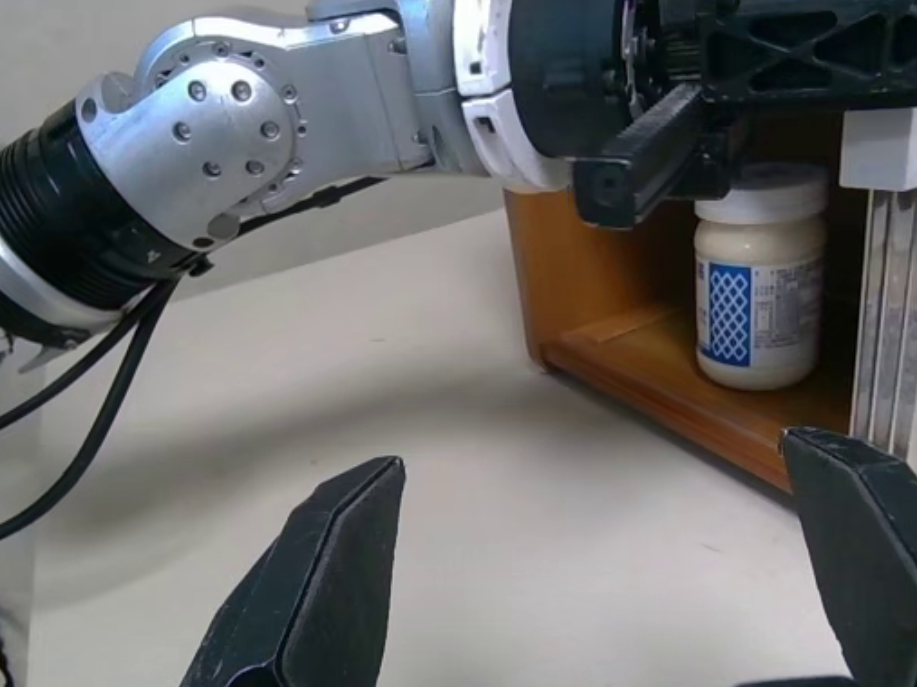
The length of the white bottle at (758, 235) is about 9.0cm.
